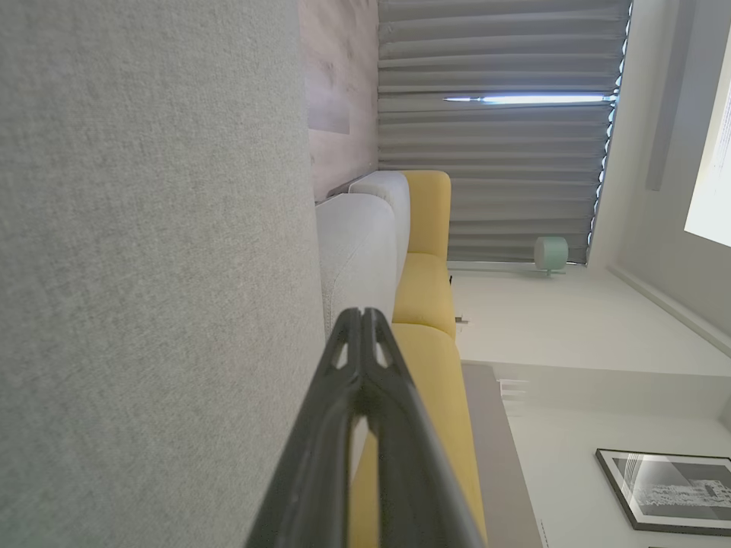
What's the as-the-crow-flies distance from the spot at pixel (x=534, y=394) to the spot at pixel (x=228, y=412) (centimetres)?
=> Roughly 213.3 centimetres.
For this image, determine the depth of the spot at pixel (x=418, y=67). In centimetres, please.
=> Roughly 326.6 centimetres.
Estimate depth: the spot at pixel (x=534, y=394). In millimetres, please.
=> Roughly 1993 millimetres.
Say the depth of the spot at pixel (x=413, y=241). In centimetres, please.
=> Roughly 282.1 centimetres.
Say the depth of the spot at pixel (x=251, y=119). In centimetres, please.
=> Roughly 22.6 centimetres.
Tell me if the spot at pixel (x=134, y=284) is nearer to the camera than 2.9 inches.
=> No.
